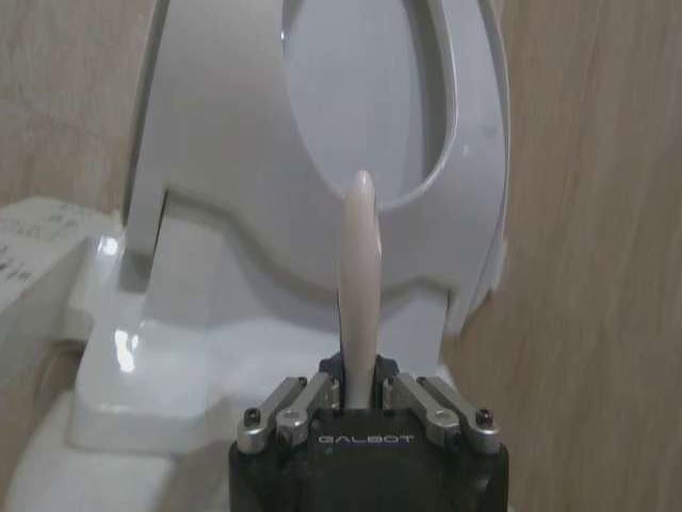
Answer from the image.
depth from camera for point column 310, row 270
Answer: 315 mm
how much behind point column 198, row 312 is point column 68, row 132
Answer: 216 mm
How far back from the lens is point column 441, row 330?
Answer: 390 mm
What depth would a depth sensor at the camera report for point column 49, row 171?
Answer: 491 mm
Depth to point column 637, row 444, please.
Answer: 507 mm
What is the Euclidean distance between point column 637, row 444 and point column 441, row 330?
Answer: 372 mm
What's the camera's distance to point column 183, row 109?
Answer: 262 mm
